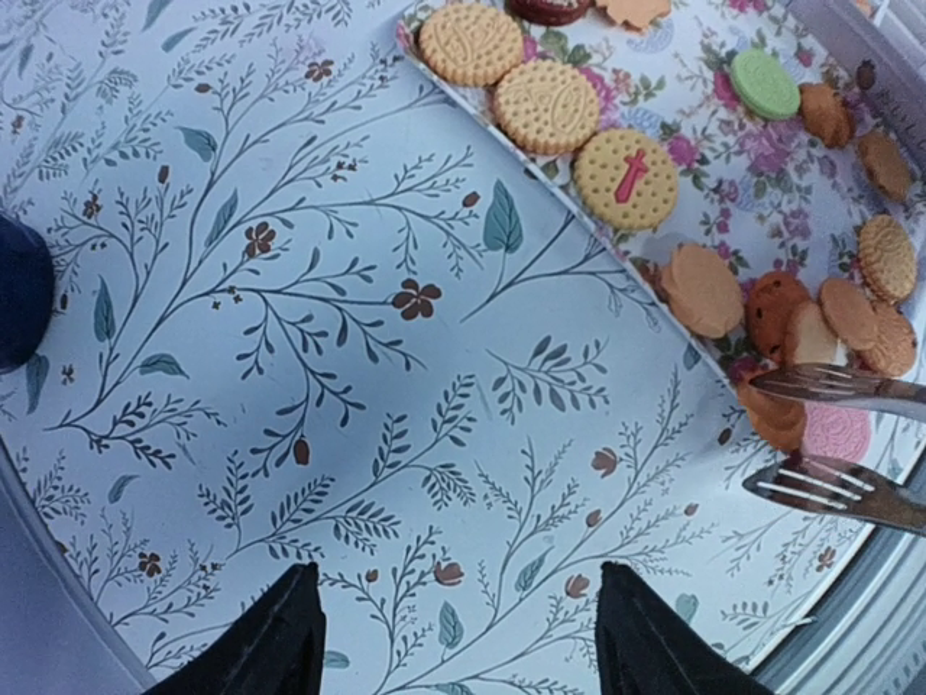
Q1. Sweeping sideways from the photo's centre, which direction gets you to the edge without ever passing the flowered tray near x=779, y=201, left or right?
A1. Left

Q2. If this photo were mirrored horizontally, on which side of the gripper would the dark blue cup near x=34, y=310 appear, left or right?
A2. Right

